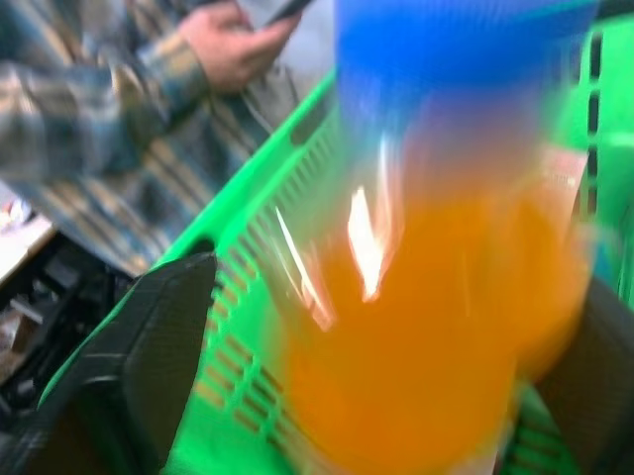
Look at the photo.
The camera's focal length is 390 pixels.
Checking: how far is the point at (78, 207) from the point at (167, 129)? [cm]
14.9

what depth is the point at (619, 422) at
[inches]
2.5

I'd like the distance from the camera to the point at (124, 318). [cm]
6.9

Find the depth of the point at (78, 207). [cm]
48.5

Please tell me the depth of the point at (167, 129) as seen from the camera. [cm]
47.8

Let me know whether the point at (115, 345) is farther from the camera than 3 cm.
Yes

